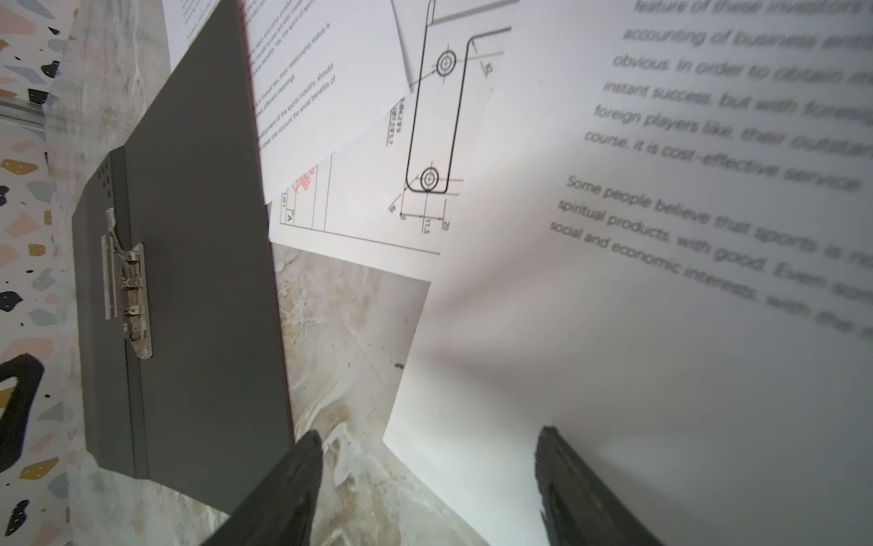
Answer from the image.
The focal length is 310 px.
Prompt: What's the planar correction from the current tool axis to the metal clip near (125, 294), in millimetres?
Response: left: 274 and down: 56

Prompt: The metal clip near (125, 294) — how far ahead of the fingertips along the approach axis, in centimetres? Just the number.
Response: 17.9

